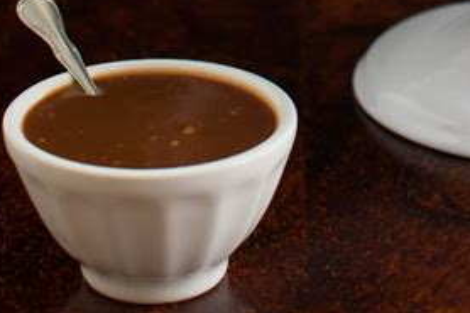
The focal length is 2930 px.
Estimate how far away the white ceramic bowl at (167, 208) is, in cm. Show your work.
Opposite edges: (3, 140), (295, 140)
Physical span ≈ 10.1 cm
Span in pixels = 295 - 3 = 292 px
Distance = focal length * physical span / span in pixels = 2930 * 10.1 / 292 = 101.3 cm
